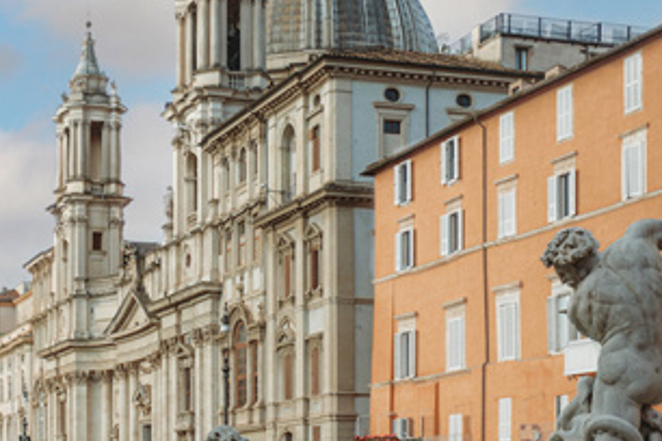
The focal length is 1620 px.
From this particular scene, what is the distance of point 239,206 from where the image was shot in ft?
206

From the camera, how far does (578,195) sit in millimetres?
39283

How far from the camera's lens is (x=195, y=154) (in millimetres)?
68672

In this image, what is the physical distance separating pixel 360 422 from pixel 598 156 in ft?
58.0

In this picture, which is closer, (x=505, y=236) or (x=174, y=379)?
(x=505, y=236)

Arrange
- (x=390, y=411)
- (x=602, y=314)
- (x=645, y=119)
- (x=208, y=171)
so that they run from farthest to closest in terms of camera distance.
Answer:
(x=208, y=171)
(x=390, y=411)
(x=645, y=119)
(x=602, y=314)

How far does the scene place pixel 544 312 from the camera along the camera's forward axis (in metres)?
40.4

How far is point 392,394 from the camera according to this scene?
160 feet

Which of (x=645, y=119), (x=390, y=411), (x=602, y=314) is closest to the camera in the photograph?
(x=602, y=314)

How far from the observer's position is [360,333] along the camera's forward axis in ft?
178

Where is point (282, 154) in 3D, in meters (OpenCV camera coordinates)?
(-1.77, -2.39, 58.73)

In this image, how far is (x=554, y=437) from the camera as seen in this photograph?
372 inches

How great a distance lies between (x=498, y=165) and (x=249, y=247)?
20.0 metres

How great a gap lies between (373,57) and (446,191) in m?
9.80

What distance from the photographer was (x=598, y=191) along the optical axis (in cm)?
3848

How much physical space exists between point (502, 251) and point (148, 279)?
3906 cm

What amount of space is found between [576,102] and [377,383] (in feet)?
44.7

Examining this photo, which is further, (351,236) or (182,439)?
(182,439)

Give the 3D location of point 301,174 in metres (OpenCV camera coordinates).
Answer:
(-1.03, -1.63, 56.88)

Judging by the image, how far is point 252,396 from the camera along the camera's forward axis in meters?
60.0

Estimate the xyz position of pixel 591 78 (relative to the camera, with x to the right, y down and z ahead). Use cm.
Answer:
(627, -340, 3922)

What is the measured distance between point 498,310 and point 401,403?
21.4 feet

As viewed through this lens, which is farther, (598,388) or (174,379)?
(174,379)
